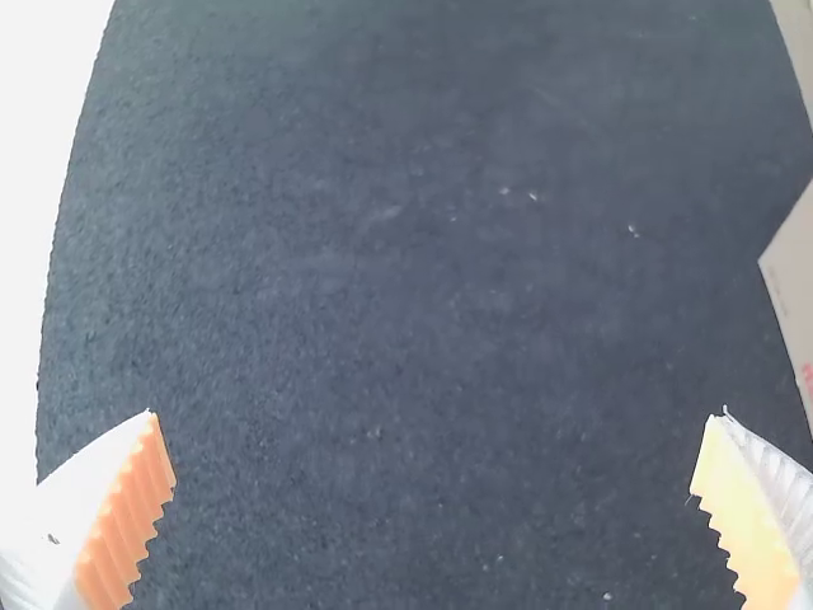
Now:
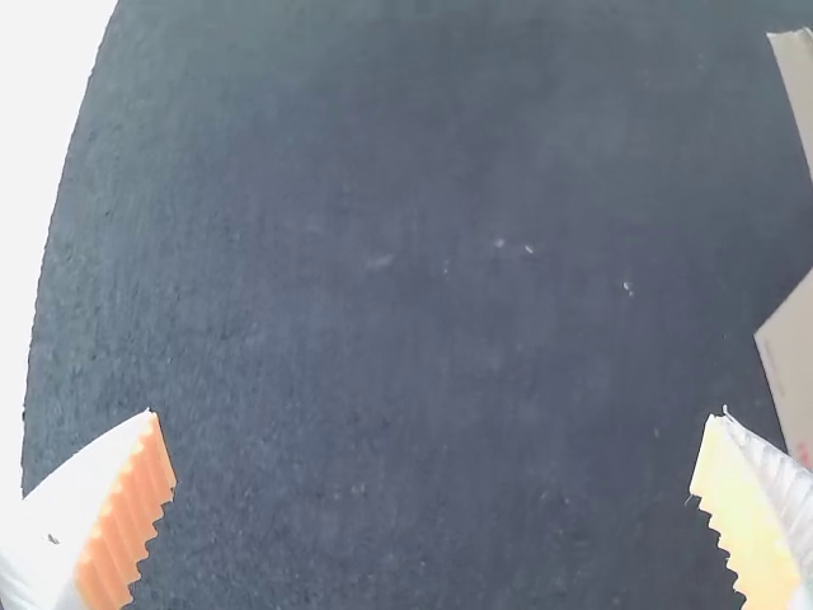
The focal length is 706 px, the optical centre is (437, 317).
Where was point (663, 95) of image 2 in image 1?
[657, 50]
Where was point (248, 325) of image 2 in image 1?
[260, 280]
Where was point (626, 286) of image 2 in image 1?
[631, 229]
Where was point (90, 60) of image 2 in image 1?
[96, 45]
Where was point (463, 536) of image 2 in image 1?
[480, 476]
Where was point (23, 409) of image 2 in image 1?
[37, 379]
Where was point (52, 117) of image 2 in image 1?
[60, 100]
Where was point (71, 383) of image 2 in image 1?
[86, 347]
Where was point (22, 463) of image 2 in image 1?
[36, 431]
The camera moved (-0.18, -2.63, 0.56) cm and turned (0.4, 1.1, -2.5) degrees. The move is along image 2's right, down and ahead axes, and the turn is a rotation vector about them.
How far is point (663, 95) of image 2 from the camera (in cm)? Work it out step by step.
Match in image 1: (657, 50)
Lens distortion: too large to triangulate
Depth ≈ 45.7 cm
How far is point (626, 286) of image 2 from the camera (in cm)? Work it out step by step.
Match in image 1: (631, 229)
Lens distortion: too large to triangulate
Depth ≈ 38.8 cm
